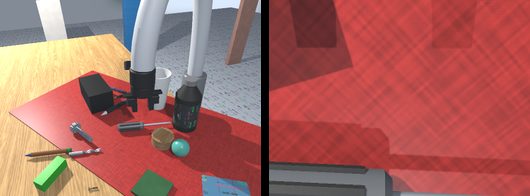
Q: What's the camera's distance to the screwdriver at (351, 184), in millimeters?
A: approximately 134 millimetres
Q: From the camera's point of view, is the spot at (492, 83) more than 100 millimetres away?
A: yes
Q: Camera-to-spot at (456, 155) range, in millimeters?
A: approximately 153 millimetres
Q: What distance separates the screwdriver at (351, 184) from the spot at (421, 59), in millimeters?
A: approximately 49 millimetres
